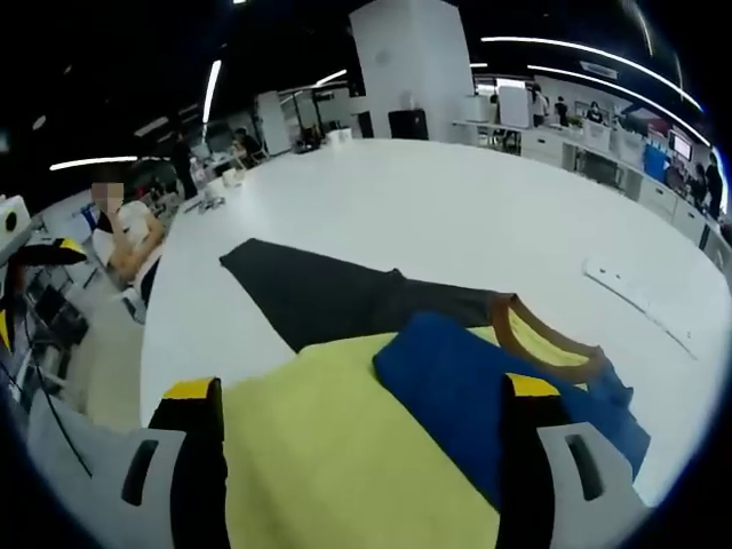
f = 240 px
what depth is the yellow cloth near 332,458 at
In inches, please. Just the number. 5.6
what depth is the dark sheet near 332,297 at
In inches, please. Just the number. 11.1
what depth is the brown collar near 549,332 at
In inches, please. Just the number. 7.1
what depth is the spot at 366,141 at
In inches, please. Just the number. 47.5
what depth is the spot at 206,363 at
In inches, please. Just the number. 9.1
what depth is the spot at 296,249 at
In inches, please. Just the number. 15.1
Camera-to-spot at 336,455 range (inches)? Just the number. 5.6
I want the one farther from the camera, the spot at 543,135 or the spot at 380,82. spot at 380,82
